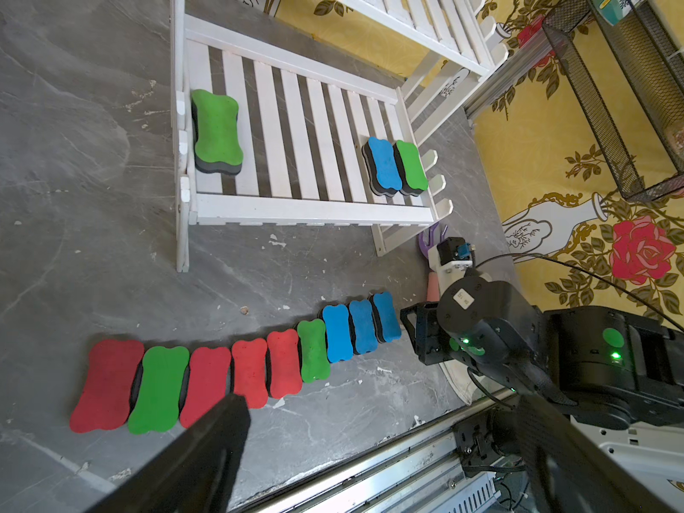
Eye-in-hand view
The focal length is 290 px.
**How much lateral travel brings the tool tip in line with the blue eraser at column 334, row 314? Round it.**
6 cm to the left

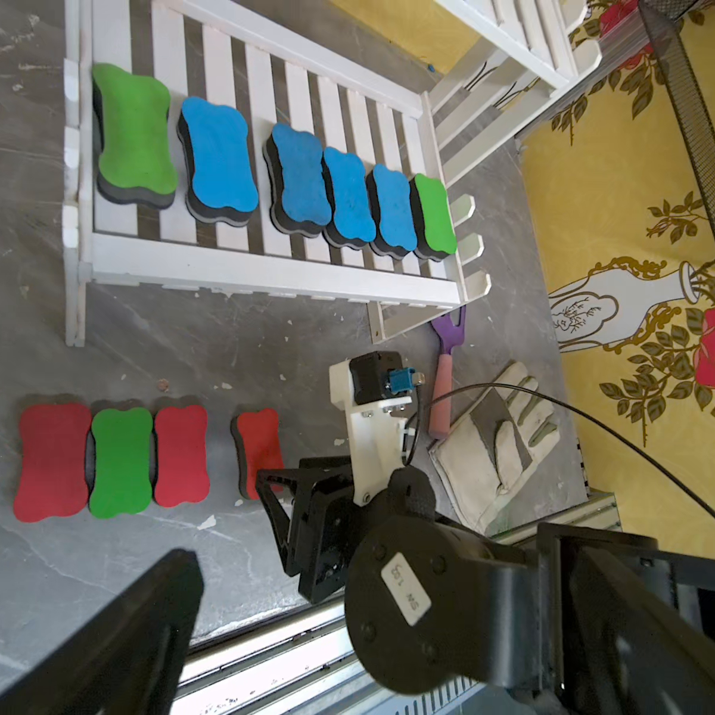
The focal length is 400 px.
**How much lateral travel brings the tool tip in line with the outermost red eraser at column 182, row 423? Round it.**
16 cm to the left

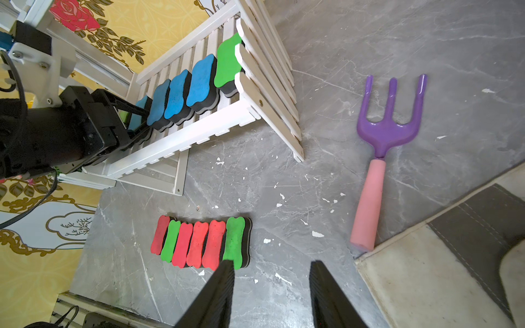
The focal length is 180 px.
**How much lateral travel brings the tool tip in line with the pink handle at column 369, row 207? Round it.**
12 cm to the right

